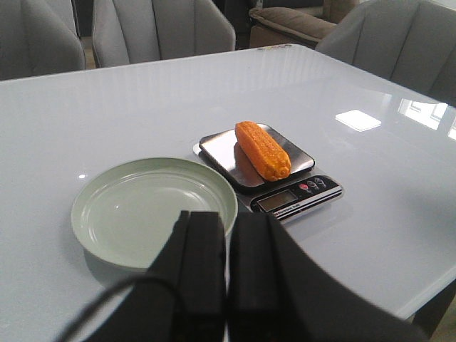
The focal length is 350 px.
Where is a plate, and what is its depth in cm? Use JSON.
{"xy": [125, 213], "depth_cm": 44.6}
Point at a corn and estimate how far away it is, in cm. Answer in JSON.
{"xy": [269, 159], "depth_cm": 45.3}
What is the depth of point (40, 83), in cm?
78.6
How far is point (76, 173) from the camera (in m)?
0.523
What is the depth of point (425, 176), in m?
0.577
